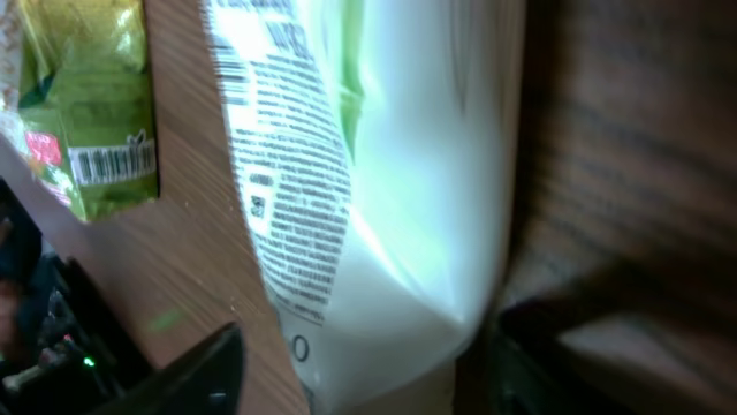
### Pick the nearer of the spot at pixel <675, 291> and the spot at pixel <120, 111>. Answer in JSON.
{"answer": "spot at pixel <675, 291>"}

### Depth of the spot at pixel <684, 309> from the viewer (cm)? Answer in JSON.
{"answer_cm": 6.8}

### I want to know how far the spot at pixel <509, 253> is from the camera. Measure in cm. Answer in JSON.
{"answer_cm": 8.6}

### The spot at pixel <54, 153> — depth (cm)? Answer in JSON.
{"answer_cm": 16.4}

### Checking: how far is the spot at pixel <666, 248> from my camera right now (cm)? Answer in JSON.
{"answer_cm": 6.6}

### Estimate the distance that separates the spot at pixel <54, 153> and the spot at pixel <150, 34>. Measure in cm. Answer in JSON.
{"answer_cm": 6.9}

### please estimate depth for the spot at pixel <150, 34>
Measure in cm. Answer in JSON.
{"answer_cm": 15.7}

